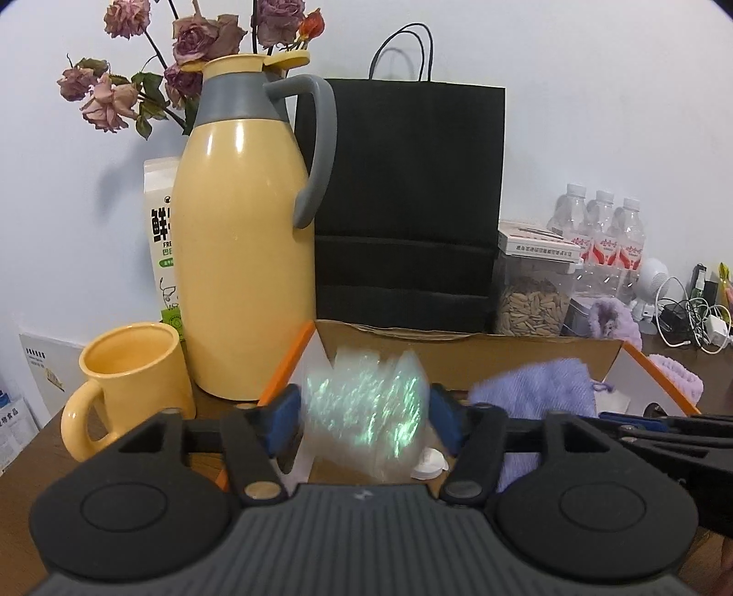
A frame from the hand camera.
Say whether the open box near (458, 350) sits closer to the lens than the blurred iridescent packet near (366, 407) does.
No.
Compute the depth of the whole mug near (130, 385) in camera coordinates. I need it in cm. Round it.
20
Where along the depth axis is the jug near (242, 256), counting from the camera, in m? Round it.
0.25
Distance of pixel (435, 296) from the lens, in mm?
421
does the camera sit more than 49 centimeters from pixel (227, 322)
No.
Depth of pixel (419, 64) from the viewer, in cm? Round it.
41
